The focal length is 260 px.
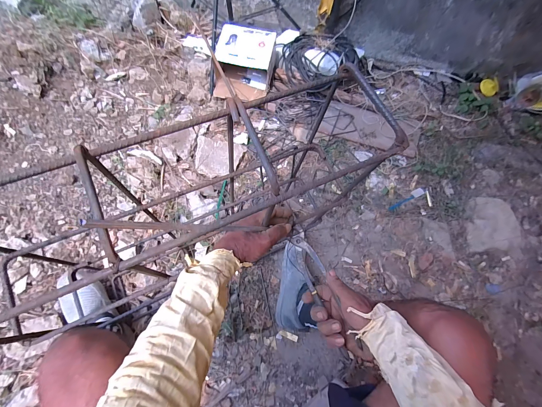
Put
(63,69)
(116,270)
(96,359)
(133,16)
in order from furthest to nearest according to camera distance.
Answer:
(133,16), (63,69), (96,359), (116,270)

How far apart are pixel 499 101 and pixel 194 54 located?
1340 millimetres

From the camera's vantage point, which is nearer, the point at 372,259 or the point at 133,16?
the point at 372,259

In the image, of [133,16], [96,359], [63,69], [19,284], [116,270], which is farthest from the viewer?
[133,16]

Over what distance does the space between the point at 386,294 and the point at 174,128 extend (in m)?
0.768

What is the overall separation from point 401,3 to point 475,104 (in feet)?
1.678

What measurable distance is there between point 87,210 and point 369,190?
38.15 inches

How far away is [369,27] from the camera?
114.9 centimetres

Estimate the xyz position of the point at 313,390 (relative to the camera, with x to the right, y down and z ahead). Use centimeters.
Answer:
(11.2, 49.7, 68.0)

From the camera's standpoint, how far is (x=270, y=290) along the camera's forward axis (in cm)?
79.7

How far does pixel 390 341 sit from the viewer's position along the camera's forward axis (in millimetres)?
358

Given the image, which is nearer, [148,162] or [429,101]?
[148,162]

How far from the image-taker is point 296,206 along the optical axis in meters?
0.910

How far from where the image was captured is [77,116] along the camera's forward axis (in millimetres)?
955

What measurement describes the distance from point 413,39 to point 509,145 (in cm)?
59.7

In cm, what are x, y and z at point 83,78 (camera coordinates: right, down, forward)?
(-77.4, -51.5, 105.9)

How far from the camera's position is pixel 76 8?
47.60 inches

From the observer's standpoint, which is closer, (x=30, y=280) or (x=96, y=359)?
(x=96, y=359)

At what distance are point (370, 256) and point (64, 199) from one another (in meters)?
1.020

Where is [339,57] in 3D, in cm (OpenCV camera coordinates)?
(29.3, -62.6, 109.7)

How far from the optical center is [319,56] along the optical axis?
1109 mm

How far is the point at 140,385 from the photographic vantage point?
23.5cm

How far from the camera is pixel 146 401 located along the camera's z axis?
22.8cm
